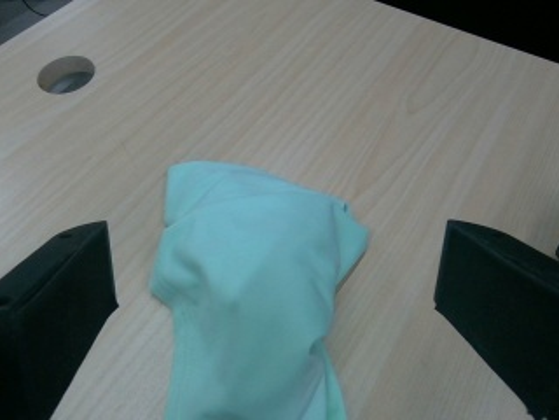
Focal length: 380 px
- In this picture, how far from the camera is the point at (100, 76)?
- 31.4cm.
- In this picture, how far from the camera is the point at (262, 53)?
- 33.9cm.
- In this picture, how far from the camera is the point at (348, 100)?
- 31.2cm.
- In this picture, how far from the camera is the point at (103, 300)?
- 8.7cm.
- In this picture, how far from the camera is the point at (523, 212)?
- 26.6cm.
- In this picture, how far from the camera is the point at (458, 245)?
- 9.2cm.
